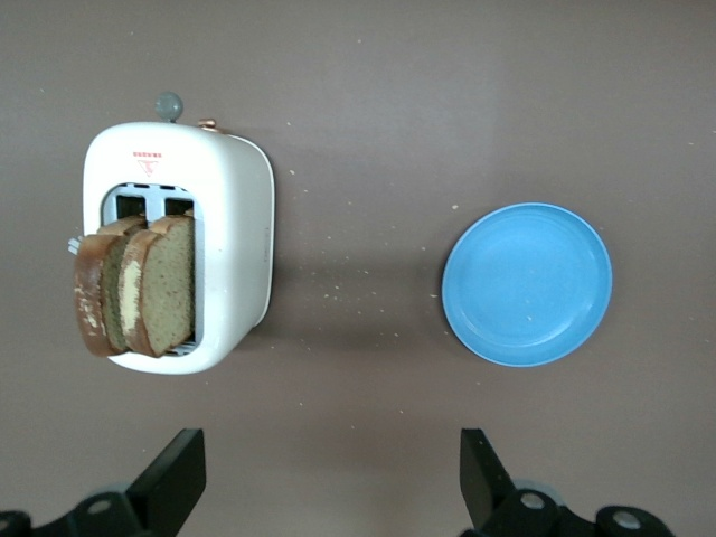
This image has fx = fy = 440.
Could you estimate how far point [225, 122] is from the camera, in m? Reply in plain English.
=> Somewhere near 0.498m.
Distance between point [313, 511] and point [489, 275] please
(Unit: m) Reply in plain English.
=> It's about 0.406m.
which of point [266, 131] and point [391, 454] does the camera see from farther away
Reply in plain English.
=> Point [391, 454] is more distant.
